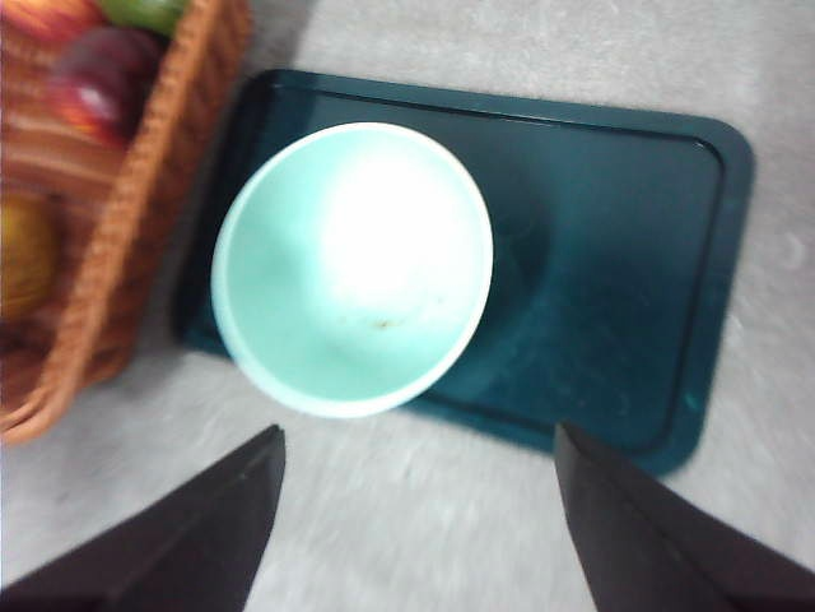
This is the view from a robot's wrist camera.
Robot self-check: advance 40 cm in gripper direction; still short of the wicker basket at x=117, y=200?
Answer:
no
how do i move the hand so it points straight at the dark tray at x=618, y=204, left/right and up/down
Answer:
right: 9.1 cm / up: 1.9 cm
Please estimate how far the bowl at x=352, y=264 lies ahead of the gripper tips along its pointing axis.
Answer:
17.4 cm
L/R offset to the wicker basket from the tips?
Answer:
left: 13.9 cm
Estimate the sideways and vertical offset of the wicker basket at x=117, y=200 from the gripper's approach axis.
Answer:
left: 13.9 cm / up: 2.0 cm
